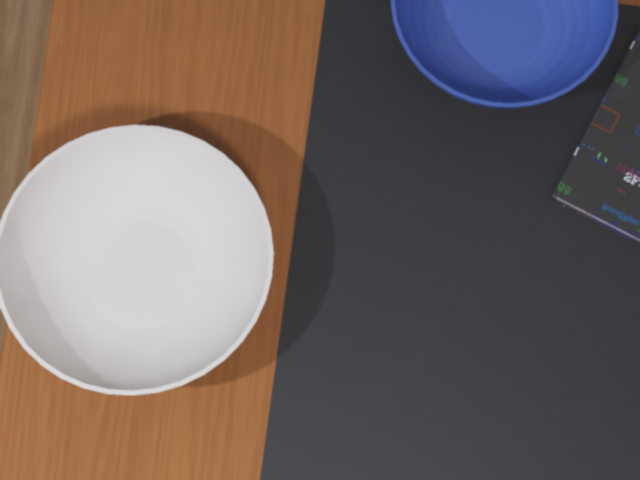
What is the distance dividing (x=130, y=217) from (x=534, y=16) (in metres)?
0.34

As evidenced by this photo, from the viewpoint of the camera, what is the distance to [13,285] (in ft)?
3.23

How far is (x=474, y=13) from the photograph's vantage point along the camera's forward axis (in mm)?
1081

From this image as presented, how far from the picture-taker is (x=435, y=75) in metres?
1.04

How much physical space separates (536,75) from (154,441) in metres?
0.39

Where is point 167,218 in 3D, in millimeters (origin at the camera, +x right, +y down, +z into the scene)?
(-111, -16, 1035)

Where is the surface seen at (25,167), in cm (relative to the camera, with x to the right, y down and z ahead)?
(-39.1, -9.6, 188.1)

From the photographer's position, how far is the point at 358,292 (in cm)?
102.5

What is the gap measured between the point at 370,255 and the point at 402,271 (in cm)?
2.6

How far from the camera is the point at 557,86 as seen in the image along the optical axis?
3.423 feet

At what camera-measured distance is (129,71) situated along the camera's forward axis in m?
1.07

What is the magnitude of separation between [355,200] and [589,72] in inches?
7.60

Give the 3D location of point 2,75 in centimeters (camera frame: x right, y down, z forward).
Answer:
(-42.9, -22.2, 191.7)

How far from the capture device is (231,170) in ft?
3.27

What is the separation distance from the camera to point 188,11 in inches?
42.73

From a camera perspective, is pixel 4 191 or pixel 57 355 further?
pixel 4 191

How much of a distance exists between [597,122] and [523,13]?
104 millimetres

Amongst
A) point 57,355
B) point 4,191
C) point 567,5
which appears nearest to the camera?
point 57,355

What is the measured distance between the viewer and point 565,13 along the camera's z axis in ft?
3.53

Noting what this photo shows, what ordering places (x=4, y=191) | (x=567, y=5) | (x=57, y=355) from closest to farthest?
(x=57, y=355)
(x=567, y=5)
(x=4, y=191)

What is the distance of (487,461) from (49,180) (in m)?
0.37

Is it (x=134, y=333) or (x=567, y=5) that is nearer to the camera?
(x=134, y=333)
